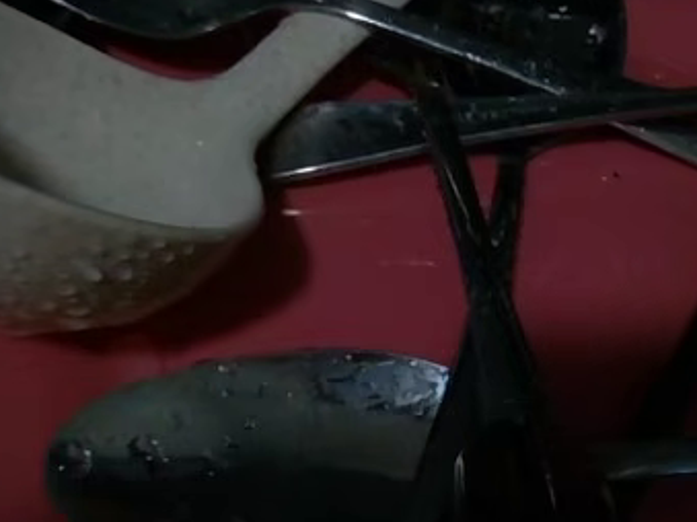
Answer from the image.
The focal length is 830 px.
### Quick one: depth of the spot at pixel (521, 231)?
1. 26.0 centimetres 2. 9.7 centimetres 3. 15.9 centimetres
3.

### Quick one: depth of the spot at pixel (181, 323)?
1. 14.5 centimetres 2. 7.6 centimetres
1.

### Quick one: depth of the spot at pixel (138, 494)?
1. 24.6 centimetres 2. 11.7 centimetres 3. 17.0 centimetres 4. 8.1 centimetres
2.

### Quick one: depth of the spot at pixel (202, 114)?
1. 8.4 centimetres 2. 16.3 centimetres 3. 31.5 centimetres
2.

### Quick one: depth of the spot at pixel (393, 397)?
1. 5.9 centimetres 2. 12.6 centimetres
2.

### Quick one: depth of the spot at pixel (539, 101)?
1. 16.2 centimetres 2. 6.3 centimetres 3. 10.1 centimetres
1.

